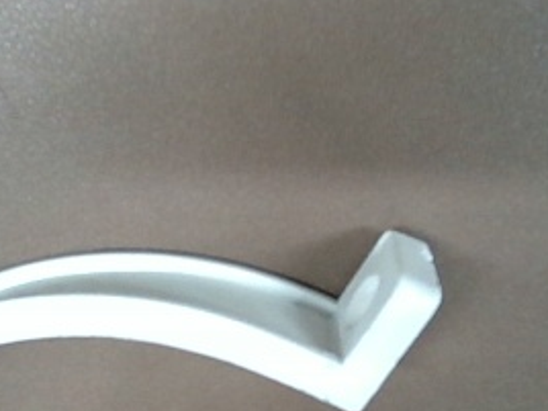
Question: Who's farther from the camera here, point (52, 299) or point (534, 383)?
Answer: Point (534, 383)

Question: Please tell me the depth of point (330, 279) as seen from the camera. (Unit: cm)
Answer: Roughly 15.1 cm

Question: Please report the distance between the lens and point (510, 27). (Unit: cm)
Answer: Roughly 14.2 cm

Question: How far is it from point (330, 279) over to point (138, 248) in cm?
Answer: Roughly 3.7 cm

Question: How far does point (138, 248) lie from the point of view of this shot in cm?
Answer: Roughly 15.0 cm

